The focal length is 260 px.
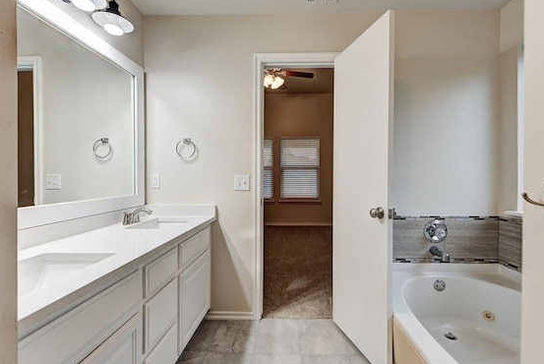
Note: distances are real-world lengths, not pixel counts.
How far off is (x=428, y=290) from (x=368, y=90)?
1406 mm

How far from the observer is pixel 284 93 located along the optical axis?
525 cm

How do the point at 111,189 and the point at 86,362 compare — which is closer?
the point at 86,362

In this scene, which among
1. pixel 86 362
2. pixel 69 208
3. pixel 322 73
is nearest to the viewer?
pixel 86 362

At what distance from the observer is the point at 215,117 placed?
2057 millimetres

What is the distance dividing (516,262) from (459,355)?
76 centimetres

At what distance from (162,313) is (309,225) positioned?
4240 mm

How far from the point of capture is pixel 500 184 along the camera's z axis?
1.82 m

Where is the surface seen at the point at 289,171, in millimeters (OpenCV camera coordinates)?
(373, -213, 5378)

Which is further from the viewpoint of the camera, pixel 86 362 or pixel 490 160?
pixel 490 160

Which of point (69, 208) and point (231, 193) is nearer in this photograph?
point (69, 208)

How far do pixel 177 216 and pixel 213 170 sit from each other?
450mm

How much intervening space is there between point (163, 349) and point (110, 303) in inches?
21.3

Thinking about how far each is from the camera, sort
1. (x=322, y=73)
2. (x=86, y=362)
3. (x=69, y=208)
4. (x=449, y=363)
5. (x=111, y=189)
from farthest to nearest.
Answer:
(x=322, y=73) → (x=111, y=189) → (x=69, y=208) → (x=449, y=363) → (x=86, y=362)

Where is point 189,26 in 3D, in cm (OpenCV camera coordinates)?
(-64, -121, 206)

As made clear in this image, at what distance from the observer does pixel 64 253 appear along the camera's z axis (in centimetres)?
108

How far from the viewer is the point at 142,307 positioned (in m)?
1.11

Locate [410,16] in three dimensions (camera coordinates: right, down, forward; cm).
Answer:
(103, -123, 191)

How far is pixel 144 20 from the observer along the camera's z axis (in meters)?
2.08

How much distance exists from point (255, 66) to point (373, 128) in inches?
41.6

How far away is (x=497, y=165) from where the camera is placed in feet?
6.02

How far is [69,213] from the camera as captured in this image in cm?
141

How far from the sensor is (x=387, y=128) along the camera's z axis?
4.55ft
